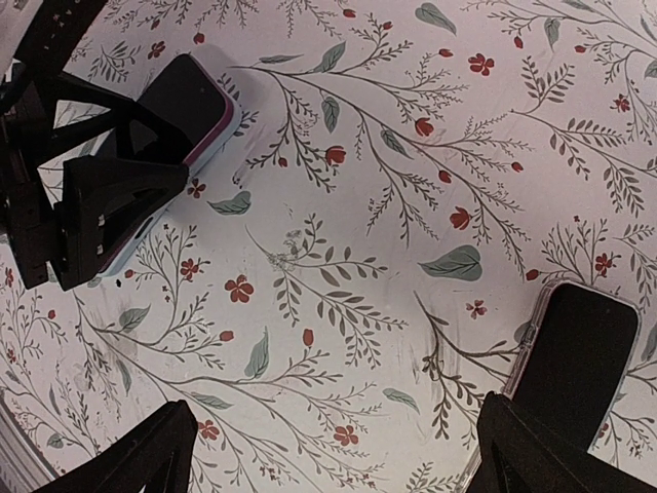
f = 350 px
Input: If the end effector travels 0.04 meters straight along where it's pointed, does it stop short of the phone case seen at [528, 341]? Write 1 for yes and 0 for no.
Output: 1
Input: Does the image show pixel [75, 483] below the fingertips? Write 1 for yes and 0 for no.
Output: 1.
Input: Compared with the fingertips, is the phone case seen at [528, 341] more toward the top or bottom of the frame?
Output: Top.
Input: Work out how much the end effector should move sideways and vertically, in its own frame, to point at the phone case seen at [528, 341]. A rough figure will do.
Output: Right: 0.11 meters; down: 0.03 meters.
